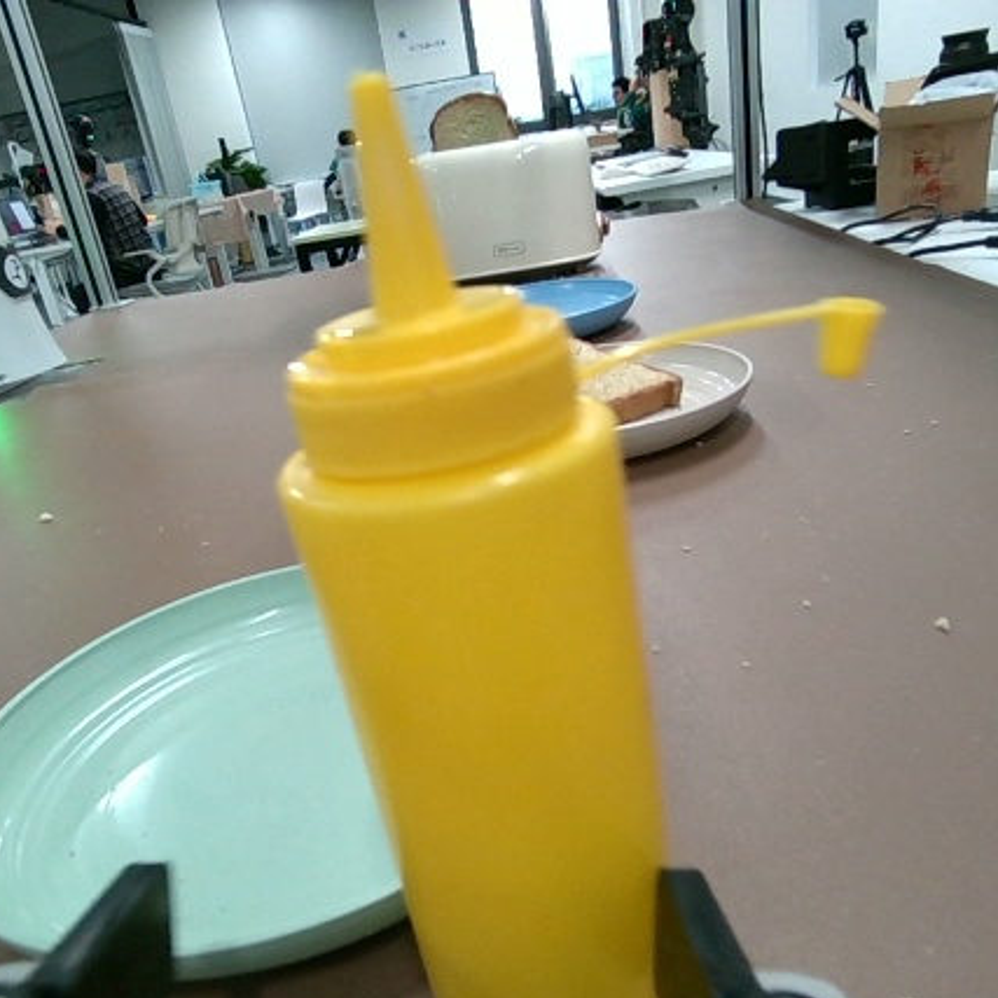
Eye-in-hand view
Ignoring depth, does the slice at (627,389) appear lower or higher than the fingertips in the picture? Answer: Higher.
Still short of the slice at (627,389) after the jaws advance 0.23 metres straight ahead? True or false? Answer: True.
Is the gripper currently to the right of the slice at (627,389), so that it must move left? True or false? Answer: False.
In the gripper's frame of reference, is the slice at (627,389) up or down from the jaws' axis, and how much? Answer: 0.120 metres up.
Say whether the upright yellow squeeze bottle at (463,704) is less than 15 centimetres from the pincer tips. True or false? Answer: True.
